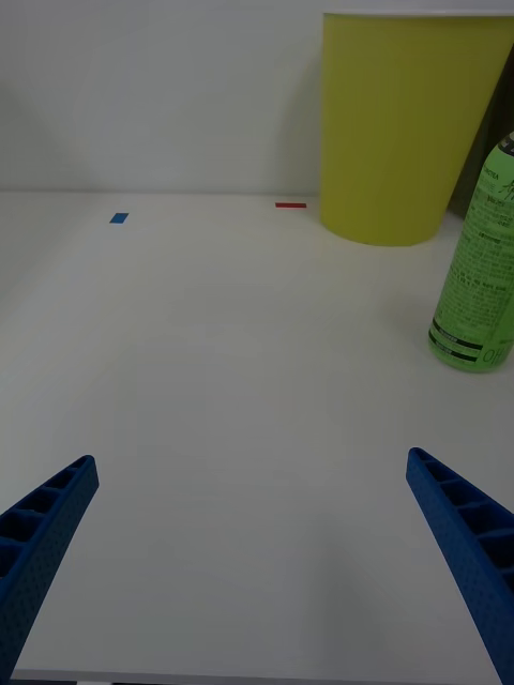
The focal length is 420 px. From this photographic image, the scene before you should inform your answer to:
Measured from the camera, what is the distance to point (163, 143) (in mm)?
618

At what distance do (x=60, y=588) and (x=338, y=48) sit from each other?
0.500 meters

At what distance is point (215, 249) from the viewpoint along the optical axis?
510mm

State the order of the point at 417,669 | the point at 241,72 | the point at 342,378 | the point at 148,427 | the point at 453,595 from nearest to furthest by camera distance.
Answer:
the point at 417,669, the point at 453,595, the point at 148,427, the point at 342,378, the point at 241,72

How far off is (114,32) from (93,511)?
58.9cm

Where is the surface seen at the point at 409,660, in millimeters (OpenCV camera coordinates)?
(70, 145, 190)

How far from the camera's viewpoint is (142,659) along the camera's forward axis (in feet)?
0.627

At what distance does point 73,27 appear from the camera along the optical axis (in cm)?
53.9

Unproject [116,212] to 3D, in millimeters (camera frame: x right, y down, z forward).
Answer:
(-200, -190, 601)

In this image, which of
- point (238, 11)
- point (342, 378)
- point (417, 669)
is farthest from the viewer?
point (238, 11)

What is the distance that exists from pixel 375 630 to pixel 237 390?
17.7cm

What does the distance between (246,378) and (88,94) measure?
50.6cm

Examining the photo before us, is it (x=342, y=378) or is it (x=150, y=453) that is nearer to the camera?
(x=150, y=453)

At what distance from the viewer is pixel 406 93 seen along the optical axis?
0.402 m

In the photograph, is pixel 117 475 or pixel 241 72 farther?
pixel 241 72

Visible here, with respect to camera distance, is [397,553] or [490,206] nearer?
[397,553]

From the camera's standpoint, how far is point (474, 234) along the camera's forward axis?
28.6 cm

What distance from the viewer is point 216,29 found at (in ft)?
1.747

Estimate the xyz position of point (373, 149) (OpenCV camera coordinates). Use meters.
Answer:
(0.126, -0.209, 0.446)

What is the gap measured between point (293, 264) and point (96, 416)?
277 millimetres

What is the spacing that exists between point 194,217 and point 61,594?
484 millimetres

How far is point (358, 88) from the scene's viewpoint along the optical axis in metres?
0.418

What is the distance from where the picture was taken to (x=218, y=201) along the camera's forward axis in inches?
25.04
